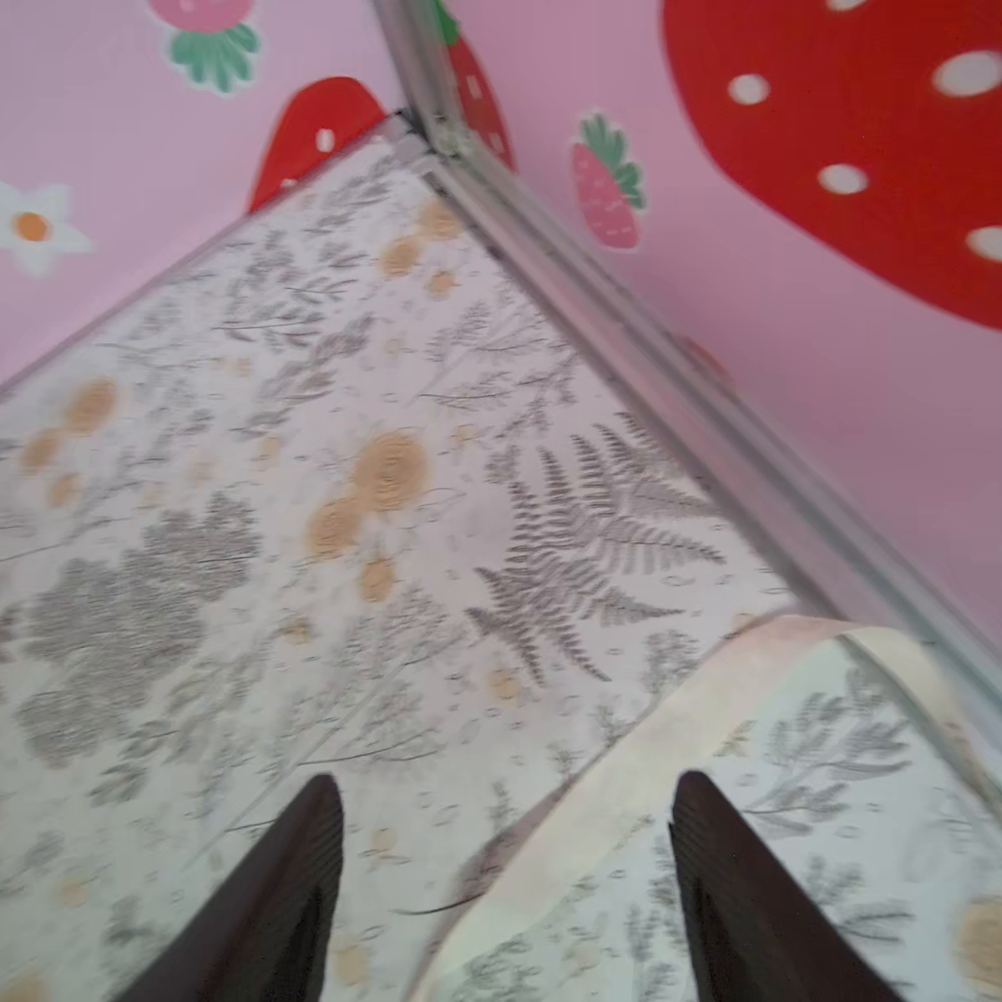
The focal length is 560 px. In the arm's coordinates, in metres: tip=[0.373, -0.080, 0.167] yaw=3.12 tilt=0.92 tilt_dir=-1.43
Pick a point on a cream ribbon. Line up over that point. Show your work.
Cream ribbon: pixel (620, 791)
Where the gripper would land: (582, 784)
Offset right in the image ≈ 0.015 m
Offset up in the image ≈ -0.003 m
Image right, in the arm's axes = (cos(yaw), sin(yaw)) = (cos(3.12), sin(3.12)) = (-1.000, 0.022)
Image up, in the arm's axes = (-sin(yaw), cos(yaw)) = (-0.022, -1.000)
Move = offset right * image right + offset up * image up = 0.015 * (-1.000, 0.022) + (-0.003) * (-0.022, -1.000) = (-0.015, 0.003) m
Target = tip + move = (0.373, -0.080) + (-0.015, 0.003) = (0.358, -0.077) m
Distance to move = sqrt((-0.015)^2 + 0.003^2) = 0.015 m
Lined up to begin with (within 0.02 m)? 0.015 < 0.02, so yes
